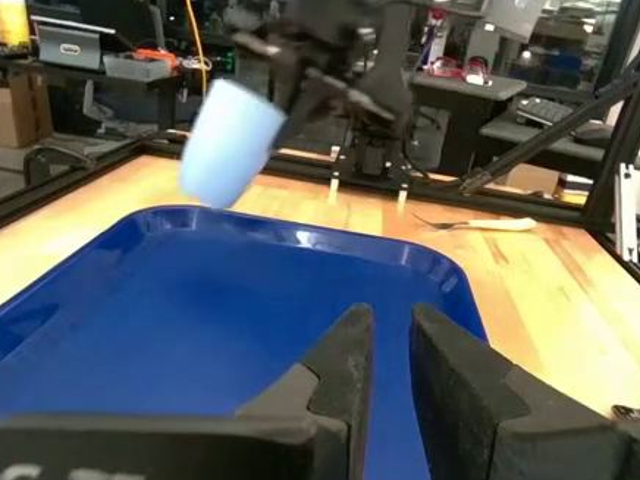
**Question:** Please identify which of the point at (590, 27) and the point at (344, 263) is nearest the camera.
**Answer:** point at (344, 263)

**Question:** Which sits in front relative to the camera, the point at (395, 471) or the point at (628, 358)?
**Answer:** point at (395, 471)

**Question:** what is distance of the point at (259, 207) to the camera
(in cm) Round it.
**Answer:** 63

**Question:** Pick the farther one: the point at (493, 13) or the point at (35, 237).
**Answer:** point at (493, 13)

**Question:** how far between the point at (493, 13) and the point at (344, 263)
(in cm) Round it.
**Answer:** 91

